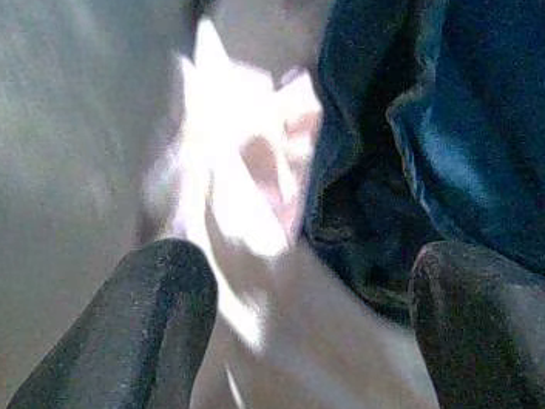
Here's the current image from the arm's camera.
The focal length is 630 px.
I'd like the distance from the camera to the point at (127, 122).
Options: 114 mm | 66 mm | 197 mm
197 mm
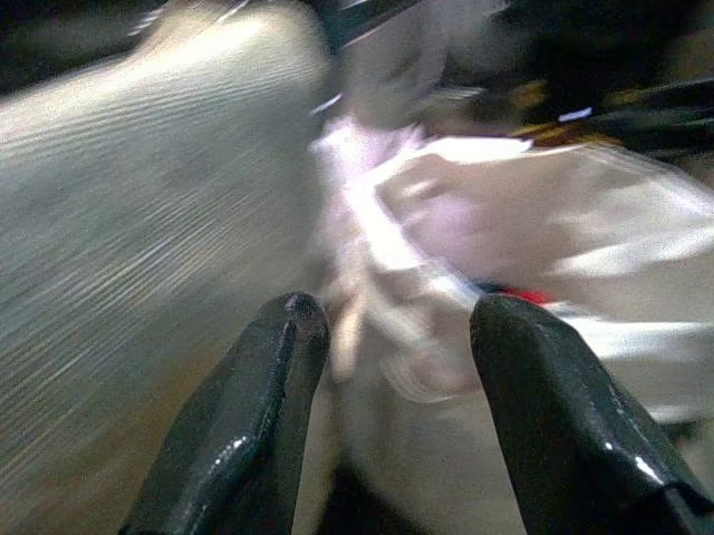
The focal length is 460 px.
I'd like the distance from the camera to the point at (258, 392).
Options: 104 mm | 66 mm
66 mm
